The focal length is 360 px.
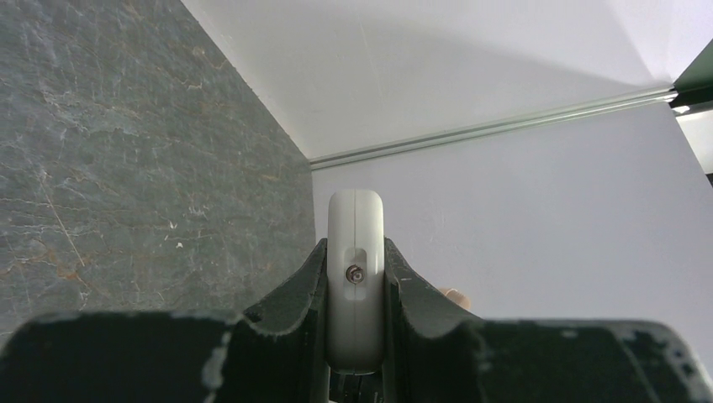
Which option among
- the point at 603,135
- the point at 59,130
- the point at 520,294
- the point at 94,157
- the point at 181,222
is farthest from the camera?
the point at 603,135

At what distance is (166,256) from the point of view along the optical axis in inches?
15.52

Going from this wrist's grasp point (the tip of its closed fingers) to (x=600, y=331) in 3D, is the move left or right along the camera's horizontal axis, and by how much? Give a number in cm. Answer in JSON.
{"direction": "right", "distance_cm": 2.5}

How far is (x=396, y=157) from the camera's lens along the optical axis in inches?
39.68

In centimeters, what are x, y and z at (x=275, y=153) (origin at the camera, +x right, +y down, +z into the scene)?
(-18.3, -10.2, 76.2)

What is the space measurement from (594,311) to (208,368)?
0.930 meters

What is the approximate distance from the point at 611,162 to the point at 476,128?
333 millimetres

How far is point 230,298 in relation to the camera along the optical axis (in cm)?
50.1

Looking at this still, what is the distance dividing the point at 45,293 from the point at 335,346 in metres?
0.281

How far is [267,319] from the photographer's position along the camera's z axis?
0.076 meters

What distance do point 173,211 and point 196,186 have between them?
2.41 inches

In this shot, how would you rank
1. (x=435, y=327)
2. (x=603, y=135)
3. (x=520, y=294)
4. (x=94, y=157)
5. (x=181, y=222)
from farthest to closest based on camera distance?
(x=603, y=135), (x=520, y=294), (x=181, y=222), (x=94, y=157), (x=435, y=327)

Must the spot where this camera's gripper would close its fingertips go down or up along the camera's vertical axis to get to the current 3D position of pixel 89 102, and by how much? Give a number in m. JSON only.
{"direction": "up", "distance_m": 0.113}

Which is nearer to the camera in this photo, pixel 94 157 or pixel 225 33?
pixel 94 157

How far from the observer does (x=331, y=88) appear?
774 mm

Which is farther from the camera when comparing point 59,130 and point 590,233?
point 590,233

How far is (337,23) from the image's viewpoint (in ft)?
2.038

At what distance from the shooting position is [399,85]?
0.788 metres

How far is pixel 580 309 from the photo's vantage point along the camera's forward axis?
78.2 centimetres

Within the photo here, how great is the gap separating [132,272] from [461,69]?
693mm

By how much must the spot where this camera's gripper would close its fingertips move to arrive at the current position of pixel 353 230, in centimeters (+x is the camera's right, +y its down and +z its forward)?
(0.0, -1.1, -4.0)

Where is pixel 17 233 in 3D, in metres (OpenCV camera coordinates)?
(-0.246, 0.023, 0.255)

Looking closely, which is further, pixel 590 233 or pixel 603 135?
pixel 603 135

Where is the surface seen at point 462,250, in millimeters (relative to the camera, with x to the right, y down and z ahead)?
(244, 120, 884)

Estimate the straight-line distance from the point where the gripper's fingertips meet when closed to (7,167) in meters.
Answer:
0.278

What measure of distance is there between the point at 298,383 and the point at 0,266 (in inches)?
11.42

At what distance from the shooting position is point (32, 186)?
10.67 inches
